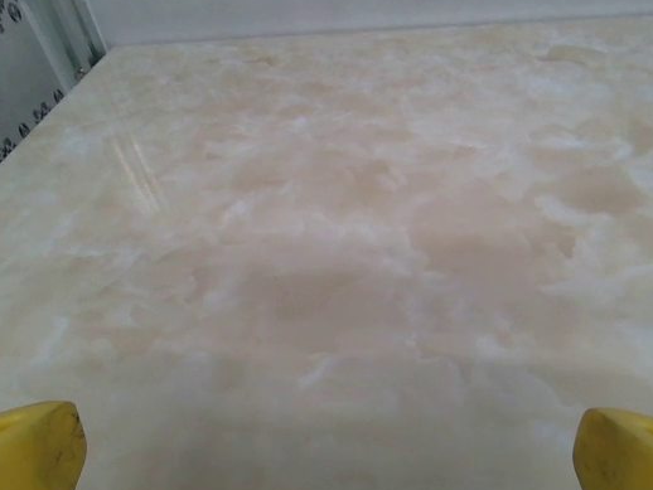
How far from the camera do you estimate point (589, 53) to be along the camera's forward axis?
331 mm

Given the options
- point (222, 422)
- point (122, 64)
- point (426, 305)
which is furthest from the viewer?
point (122, 64)

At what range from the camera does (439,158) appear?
269 mm

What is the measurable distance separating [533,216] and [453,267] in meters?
0.05

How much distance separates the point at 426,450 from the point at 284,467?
0.05m

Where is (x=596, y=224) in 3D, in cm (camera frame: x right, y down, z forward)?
(12.1, -0.9, 22.1)

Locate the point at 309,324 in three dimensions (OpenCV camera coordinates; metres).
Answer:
(-0.007, 0.032, 0.202)

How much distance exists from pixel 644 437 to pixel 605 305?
0.426ft

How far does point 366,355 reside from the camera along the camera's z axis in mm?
189

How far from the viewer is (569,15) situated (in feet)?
1.28

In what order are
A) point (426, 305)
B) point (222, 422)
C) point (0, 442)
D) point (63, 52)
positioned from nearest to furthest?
point (0, 442) < point (222, 422) < point (426, 305) < point (63, 52)

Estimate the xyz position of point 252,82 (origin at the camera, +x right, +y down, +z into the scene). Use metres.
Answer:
(-0.053, -0.117, 0.359)

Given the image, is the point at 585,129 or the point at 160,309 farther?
the point at 585,129

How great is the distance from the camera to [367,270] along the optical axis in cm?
21.9

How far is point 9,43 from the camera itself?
0.40 meters

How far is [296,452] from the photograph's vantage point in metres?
0.17

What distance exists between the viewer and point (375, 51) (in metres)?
0.37

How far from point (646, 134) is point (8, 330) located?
1.084 ft

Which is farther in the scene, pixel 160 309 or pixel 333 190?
pixel 333 190

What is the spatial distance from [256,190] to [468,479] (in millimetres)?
175

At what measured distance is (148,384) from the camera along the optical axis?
0.627ft

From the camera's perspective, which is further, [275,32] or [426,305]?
[275,32]

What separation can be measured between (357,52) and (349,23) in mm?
65
